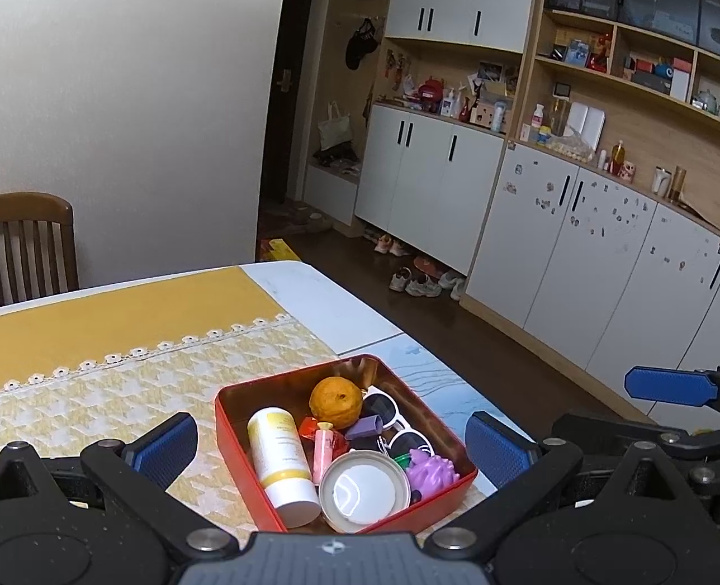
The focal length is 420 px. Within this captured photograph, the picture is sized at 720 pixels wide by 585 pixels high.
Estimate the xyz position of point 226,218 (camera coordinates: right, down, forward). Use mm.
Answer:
(-465, -265, 1401)

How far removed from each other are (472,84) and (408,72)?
1.572 ft

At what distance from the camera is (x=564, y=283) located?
1.841 meters

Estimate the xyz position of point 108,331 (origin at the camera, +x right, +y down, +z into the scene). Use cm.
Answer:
(-33.3, 4.9, 48.4)

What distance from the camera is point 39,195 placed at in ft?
2.723

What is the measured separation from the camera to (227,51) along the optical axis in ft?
3.652

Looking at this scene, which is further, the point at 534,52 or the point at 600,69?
the point at 534,52

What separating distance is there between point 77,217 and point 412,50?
2318mm

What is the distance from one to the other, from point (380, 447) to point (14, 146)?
1.194 meters

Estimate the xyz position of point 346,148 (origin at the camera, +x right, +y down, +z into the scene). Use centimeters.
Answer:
(-9.6, -113.1, 315.0)

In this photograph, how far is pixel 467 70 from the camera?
91.35 inches

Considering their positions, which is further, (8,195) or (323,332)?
(8,195)

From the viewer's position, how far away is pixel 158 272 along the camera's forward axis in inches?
51.53

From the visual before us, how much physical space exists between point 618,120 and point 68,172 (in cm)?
234.0

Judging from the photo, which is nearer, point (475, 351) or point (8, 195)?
point (8, 195)

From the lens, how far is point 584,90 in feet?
5.879

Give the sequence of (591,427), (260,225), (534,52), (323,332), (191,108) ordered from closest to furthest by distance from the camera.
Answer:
1. (591,427)
2. (323,332)
3. (191,108)
4. (534,52)
5. (260,225)

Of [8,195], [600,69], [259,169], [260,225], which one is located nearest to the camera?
[8,195]

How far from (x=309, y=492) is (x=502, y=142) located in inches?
80.25

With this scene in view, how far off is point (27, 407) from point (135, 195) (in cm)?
96.6

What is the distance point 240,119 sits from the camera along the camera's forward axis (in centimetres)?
126.3

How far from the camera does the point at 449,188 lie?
225.3cm

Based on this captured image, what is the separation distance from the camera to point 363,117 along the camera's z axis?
2.753 m
